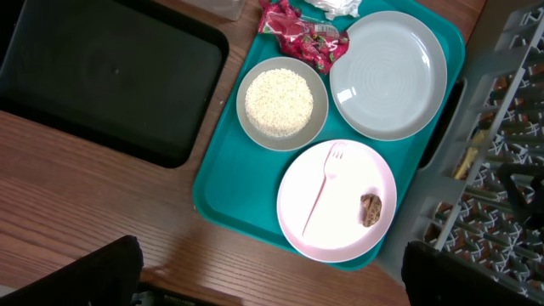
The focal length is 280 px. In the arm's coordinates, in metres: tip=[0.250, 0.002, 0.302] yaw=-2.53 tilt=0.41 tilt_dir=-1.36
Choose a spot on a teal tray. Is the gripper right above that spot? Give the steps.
Teal tray: at (242, 168)
Where the gripper would land: (235, 159)
Error right in the image: about 0.010 m
Error up in the image: about -0.014 m
Image right, in the arm's axes = (cos(yaw), sin(yaw)) = (cos(-2.53), sin(-2.53)) = (-0.819, -0.574)
Image up, in the arm's axes = (-sin(yaw), cos(yaw)) = (0.574, -0.819)
Move = error right * image right + error up * image up = 0.010 * (-0.819, -0.574) + (-0.014) * (0.574, -0.819) = (-0.016, 0.006) m
Target = tip + move = (0.250, 0.002) + (-0.016, 0.006) = (0.234, 0.008) m
Distance to move = sqrt((-0.016)^2 + 0.006^2) = 0.017 m
Lined up (within 0.02 m)? 0.017 < 0.02, so yes
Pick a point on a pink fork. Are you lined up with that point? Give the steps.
Pink fork: at (331, 167)
Where the gripper would land: (235, 159)
Error right in the image: about 0.143 m
Error up in the image: about -0.011 m
Image right, in the arm's axes = (cos(yaw), sin(yaw)) = (cos(-2.53), sin(-2.53)) = (-0.819, -0.574)
Image up, in the arm's axes = (-sin(yaw), cos(yaw)) = (0.574, -0.819)
Move = error right * image right + error up * image up = 0.143 * (-0.819, -0.574) + (-0.011) * (0.574, -0.819) = (-0.123, -0.073) m
Target = tip + move = (0.250, 0.002) + (-0.123, -0.073) = (0.127, -0.071) m
Distance to move = sqrt((-0.123)^2 + (-0.073)^2) = 0.143 m
Lined up (within 0.02 m)? 0.143 >= 0.02, so no
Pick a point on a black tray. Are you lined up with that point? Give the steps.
Black tray: at (112, 63)
Where the gripper would land: (235, 159)
Error right in the image: about -0.163 m
Error up in the image: about 0.128 m
Image right, in the arm's axes = (cos(yaw), sin(yaw)) = (cos(-2.53), sin(-2.53)) = (-0.819, -0.574)
Image up, in the arm's axes = (-sin(yaw), cos(yaw)) = (0.574, -0.819)
Move = error right * image right + error up * image up = -0.163 * (-0.819, -0.574) + 0.128 * (0.574, -0.819) = (0.207, -0.011) m
Target = tip + move = (0.250, 0.002) + (0.207, -0.011) = (0.457, -0.009) m
Distance to move = sqrt(0.207^2 + (-0.011)^2) = 0.207 m
Lined up (within 0.02 m)? 0.207 >= 0.02, so no
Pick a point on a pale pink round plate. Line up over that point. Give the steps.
Pale pink round plate: at (337, 239)
Where the gripper would land: (235, 159)
Error right in the image: about 0.156 m
Error up in the image: about -0.125 m
Image right, in the arm's axes = (cos(yaw), sin(yaw)) = (cos(-2.53), sin(-2.53)) = (-0.819, -0.574)
Image up, in the arm's axes = (-sin(yaw), cos(yaw)) = (0.574, -0.819)
Move = error right * image right + error up * image up = 0.156 * (-0.819, -0.574) + (-0.125) * (0.574, -0.819) = (-0.200, 0.013) m
Target = tip + move = (0.250, 0.002) + (-0.200, 0.013) = (0.050, 0.015) m
Distance to move = sqrt((-0.200)^2 + 0.013^2) = 0.200 m
Already lined up (within 0.02 m)? 0.200 >= 0.02, so no
